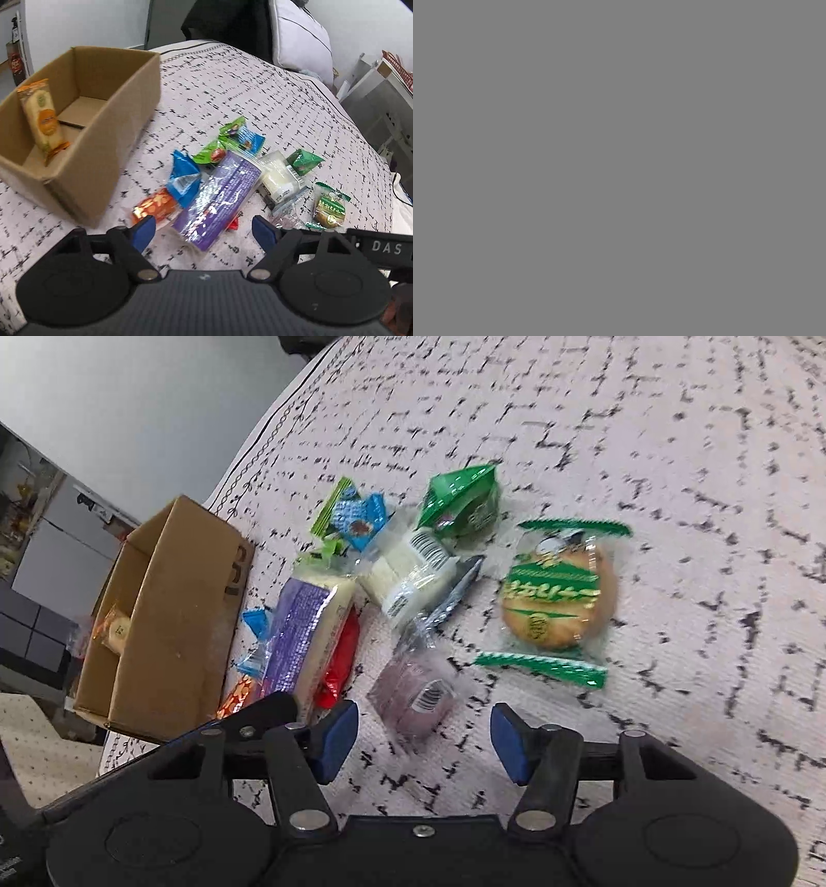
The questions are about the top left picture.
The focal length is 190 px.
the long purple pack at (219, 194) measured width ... 3.9 centimeters
